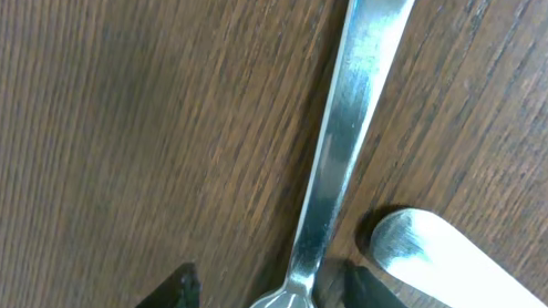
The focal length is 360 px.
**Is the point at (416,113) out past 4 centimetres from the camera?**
Yes

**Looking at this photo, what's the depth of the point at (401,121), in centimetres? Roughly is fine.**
Roughly 9 centimetres

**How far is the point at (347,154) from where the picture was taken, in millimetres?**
Roughly 90 millimetres

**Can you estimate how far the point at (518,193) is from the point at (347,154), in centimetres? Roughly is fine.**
Roughly 4 centimetres

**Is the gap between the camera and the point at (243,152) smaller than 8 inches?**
Yes

